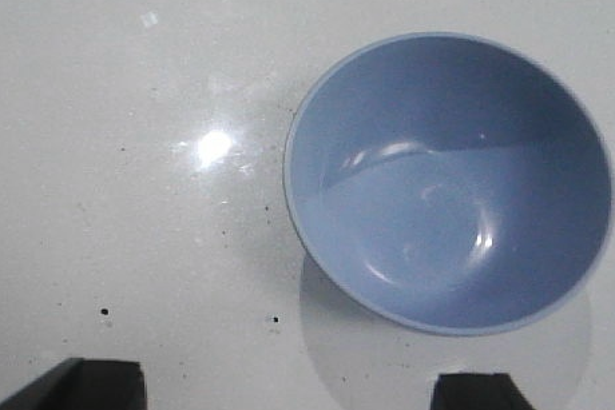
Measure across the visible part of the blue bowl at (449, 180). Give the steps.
True span ≈ 13.4 cm
Edge pixels: (300, 109), (596, 258)
Span in the image = √((596 - 300)² + (258 - 109)²) = 331 px
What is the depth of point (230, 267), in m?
0.314
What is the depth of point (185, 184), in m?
0.328
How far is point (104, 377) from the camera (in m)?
0.107
